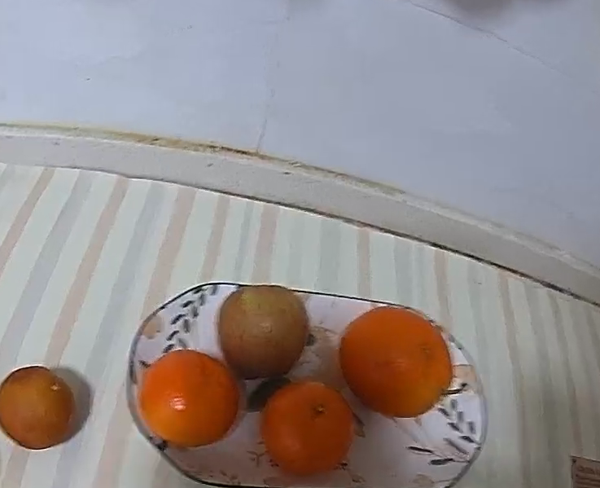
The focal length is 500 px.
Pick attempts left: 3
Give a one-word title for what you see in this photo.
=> Fruit
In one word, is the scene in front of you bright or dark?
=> Bright
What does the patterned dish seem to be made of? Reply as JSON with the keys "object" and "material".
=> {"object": "patterned dish", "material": "ceramic or plastic"}
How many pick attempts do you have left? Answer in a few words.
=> 3 pick attempts
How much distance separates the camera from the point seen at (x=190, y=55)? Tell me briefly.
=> About 15.6 in from the camera.
